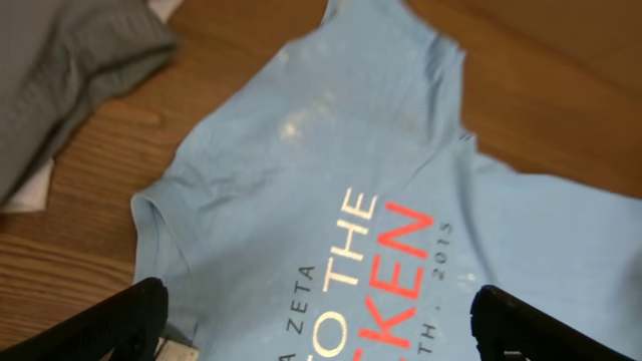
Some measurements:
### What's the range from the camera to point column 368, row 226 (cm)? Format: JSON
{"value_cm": 32.1}

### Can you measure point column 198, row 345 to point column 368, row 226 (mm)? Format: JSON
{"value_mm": 181}

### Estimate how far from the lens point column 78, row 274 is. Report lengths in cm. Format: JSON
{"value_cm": 24.6}

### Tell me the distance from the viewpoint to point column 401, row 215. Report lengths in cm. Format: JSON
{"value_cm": 33.3}

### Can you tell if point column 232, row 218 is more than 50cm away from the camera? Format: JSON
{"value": false}

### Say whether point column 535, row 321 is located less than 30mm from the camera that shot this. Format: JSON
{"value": false}

